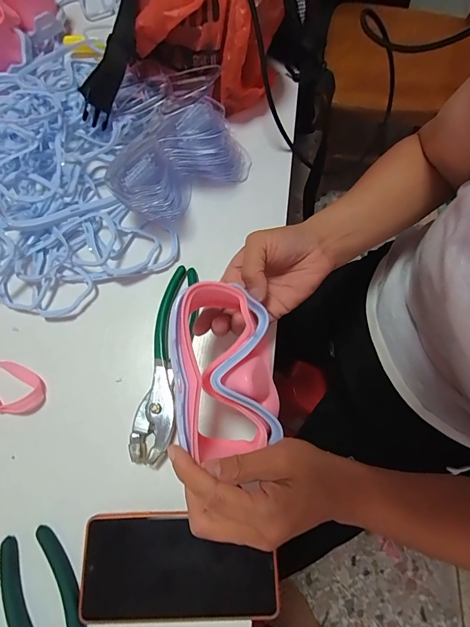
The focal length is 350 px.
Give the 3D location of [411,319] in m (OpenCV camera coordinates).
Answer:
(0.206, 0.007, 0.405)

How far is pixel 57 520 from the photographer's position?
31.3cm

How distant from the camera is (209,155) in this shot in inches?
15.53

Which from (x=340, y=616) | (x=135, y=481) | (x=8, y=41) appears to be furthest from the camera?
(x=340, y=616)

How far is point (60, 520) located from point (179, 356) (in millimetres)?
203

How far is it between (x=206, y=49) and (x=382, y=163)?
23.7 cm

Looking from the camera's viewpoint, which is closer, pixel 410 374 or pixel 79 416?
pixel 79 416

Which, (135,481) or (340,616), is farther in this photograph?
(340,616)

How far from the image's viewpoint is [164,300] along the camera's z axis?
372mm

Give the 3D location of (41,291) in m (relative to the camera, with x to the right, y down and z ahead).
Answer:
(-0.213, -0.025, 0.382)

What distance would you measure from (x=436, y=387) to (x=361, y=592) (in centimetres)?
87.9

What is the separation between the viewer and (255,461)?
9.55 inches

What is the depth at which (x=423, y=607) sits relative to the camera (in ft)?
3.03

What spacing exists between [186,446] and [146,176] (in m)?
0.26

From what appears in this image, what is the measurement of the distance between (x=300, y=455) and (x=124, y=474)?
0.18 m

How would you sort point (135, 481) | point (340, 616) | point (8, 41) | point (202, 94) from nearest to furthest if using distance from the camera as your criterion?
point (135, 481) < point (202, 94) < point (8, 41) < point (340, 616)

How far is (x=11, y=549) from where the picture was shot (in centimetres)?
30.6

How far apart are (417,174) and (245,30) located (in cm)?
23.7

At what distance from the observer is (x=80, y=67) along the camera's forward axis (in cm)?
46.2

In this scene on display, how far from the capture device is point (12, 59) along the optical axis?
46.7cm

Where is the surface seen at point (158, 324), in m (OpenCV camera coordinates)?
(-0.080, 0.012, 0.364)

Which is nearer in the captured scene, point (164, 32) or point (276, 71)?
point (164, 32)

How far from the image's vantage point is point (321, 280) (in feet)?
1.05
